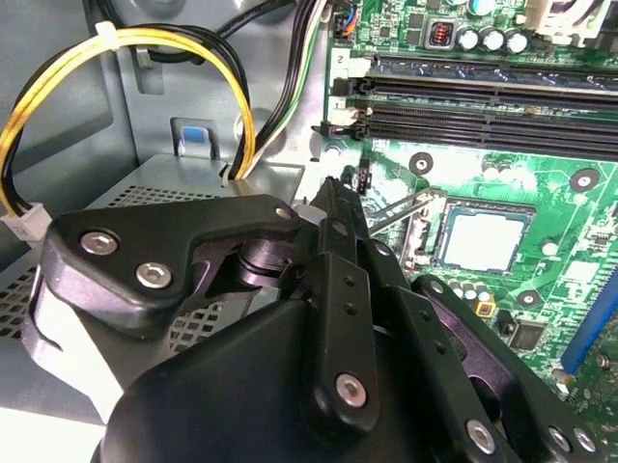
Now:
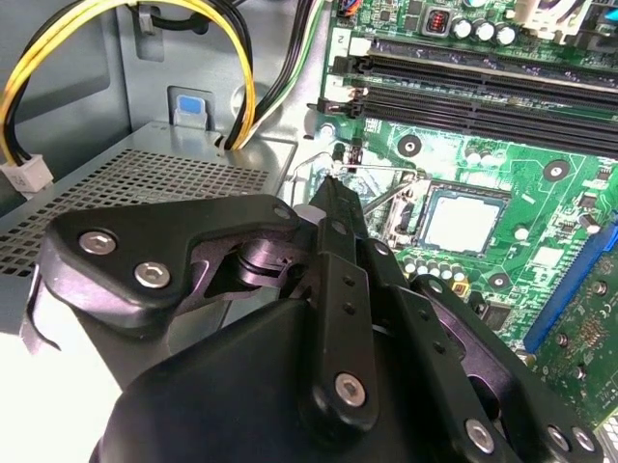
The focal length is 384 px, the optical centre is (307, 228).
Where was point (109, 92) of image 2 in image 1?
[114, 127]
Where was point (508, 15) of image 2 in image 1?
[518, 21]
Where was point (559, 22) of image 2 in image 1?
[576, 25]
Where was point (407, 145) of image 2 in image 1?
[419, 162]
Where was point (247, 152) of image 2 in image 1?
[253, 180]
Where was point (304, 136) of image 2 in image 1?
[311, 159]
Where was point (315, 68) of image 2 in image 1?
[316, 89]
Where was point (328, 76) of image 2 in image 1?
[330, 98]
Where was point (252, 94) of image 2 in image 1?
[250, 124]
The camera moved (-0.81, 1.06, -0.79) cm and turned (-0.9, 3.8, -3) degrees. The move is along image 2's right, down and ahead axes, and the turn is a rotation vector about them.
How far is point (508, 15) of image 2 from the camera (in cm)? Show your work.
Match in image 1: (518, 21)
Lens distortion: small
Corrected for the turn = (518, 21) rotated by (0.9, -3.8, 3) degrees = (498, 31)
Disparity in y = 31 - 15 = 16 px
Pixels from centre = 31 - 228 = -197 px
Depth = (focal length * move down - pixels from centre * move ahead) / disparity = (384 * 1.06 - (-197) * (-0.79)) / 16 = (407.04 - 155.63) / 16 = 251.41 / 16 = 15.7 cm
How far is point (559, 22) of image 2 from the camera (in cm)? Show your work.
Match in image 1: (576, 25)
Lens distortion: small
Corrected for the turn = (576, 25) rotated by (0.9, -3.8, 3) degrees = (551, 40)
Disparity in y = 40 - 22 = 18 px
Pixels from centre = 40 - 228 = -188 px
Depth = (focal length * move down - pixels from centre * move ahead) / disparity = (384 * 1.06 - (-188) * (-0.79)) / 18 = (407.04 - 148.52) / 18 = 258.52 / 18 = 14.4 cm
